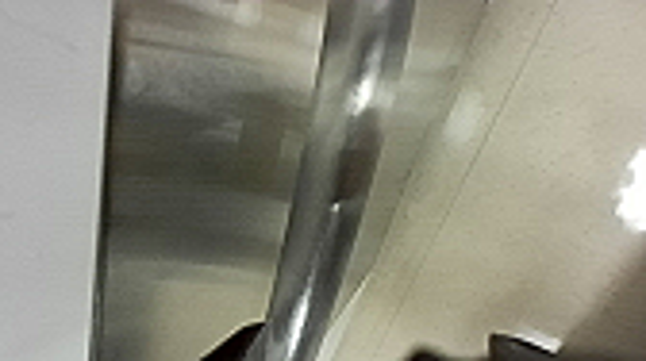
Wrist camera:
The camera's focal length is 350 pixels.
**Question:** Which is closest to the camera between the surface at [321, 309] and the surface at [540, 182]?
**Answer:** The surface at [321, 309] is closer.

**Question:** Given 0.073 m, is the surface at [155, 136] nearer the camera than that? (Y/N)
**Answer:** N

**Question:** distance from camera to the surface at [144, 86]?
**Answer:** It's 0.125 m away.

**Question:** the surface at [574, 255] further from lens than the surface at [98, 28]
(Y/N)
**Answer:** Y

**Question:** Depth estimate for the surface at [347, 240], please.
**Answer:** Somewhere near 0.173 m.

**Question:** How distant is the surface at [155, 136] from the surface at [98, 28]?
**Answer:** Approximately 0.046 m.

